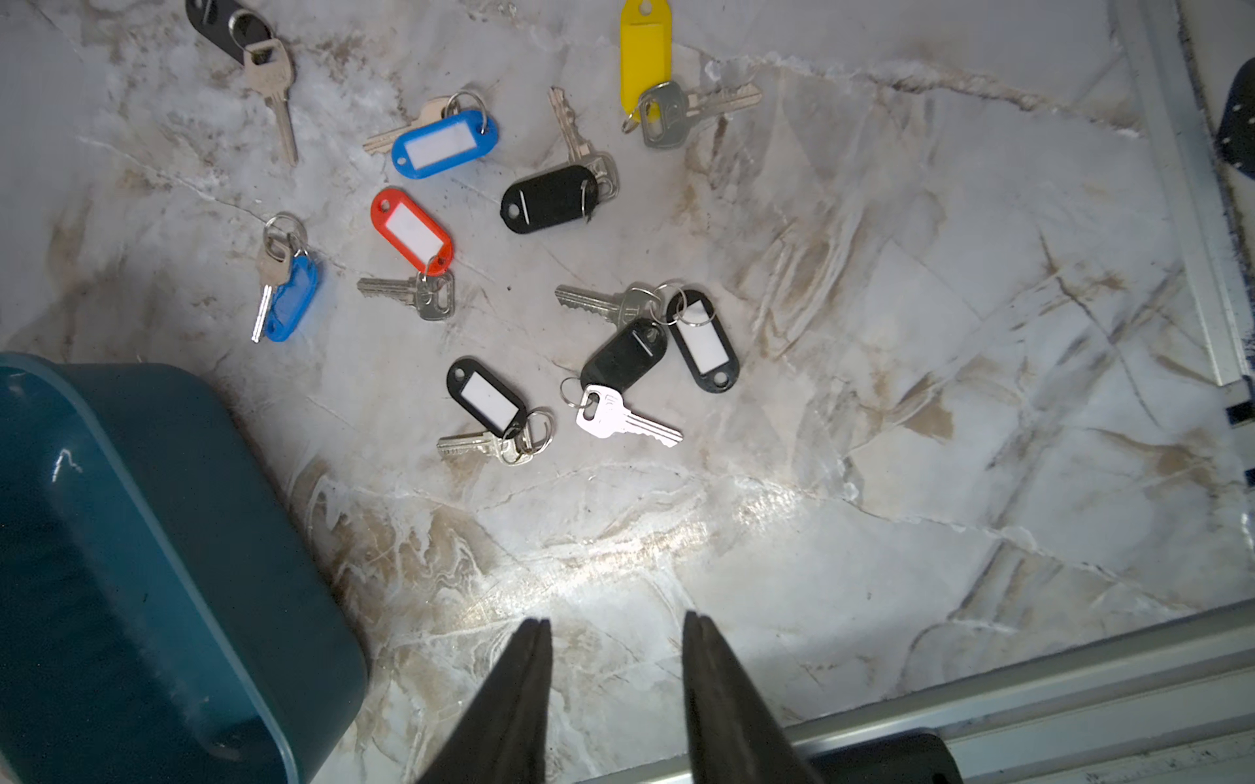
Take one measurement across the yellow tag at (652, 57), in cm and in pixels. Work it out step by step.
Real size ≈ 2.2 cm
Edge pixels: (621, 57), (670, 57)
Size in pixels = 670 − 621 = 49 px
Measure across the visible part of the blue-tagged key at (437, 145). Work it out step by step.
Real size ≈ 4.9 cm
Edge pixels: (393, 162), (496, 125)
Size in pixels = √((496 − 393)² + (162 − 125)²) = 109 px
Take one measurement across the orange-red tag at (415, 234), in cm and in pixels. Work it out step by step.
Real size ≈ 5.0 cm
Edge pixels: (376, 196), (448, 266)
Size in pixels = √((448 − 376)² + (266 − 196)²) = 100 px
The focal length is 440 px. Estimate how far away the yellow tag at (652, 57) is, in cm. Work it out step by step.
Distance from the camera = focal length × real size / size in pixels = 440 × 2.2 / 49 = 19.8 cm
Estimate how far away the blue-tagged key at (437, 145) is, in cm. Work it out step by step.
Distance from the camera = focal length × real size / size in pixels = 440 × 4.9 / 109 = 19.8 cm
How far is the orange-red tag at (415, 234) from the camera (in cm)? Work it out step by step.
Distance from the camera = focal length × real size / size in pixels = 440 × 5.0 / 100 = 22.0 cm
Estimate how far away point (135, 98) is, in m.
0.229
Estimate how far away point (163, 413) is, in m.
0.212
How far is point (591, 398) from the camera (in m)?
0.216
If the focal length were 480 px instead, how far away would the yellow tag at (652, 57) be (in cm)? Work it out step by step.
Distance from the camera = focal length × real size / size in pixels = 480 × 2.2 / 49 = 21.6 cm
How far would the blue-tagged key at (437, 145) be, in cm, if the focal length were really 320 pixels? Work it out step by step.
Distance from the camera = focal length × real size / size in pixels = 320 × 4.9 / 109 = 14.4 cm
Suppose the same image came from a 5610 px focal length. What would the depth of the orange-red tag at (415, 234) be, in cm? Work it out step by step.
Distance from the camera = focal length × real size / size in pixels = 5610 × 5.0 / 100 = 280.5 cm
